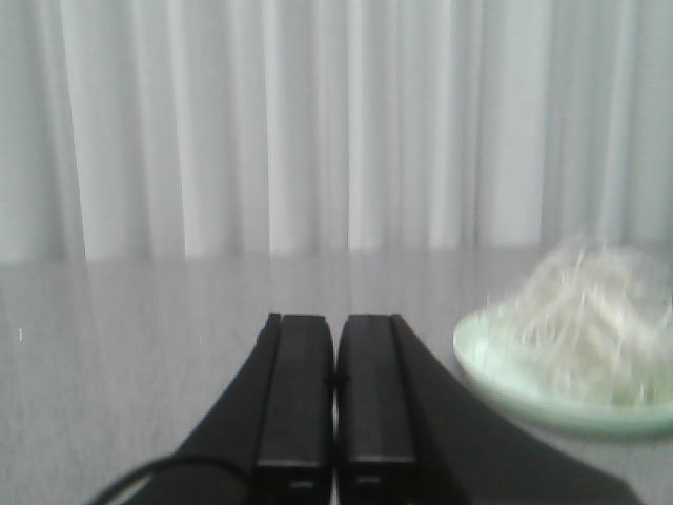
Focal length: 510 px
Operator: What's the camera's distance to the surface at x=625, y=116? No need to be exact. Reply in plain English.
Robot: The depth is 791 mm.
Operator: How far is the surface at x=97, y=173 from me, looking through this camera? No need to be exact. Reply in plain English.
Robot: 795 mm from the camera.
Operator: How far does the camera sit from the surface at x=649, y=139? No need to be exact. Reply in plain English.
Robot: About 814 mm.
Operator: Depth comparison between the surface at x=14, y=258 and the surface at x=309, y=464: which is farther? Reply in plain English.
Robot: The surface at x=14, y=258 is the farther one.
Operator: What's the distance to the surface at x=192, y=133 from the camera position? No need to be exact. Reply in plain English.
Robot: Depth: 783 mm.
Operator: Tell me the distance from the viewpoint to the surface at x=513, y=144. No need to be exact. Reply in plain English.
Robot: Roughly 802 mm.
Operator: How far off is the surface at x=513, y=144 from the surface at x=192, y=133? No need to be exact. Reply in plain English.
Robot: About 492 mm, straight-line.
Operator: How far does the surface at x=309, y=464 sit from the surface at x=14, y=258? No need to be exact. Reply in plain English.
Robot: approx 897 mm
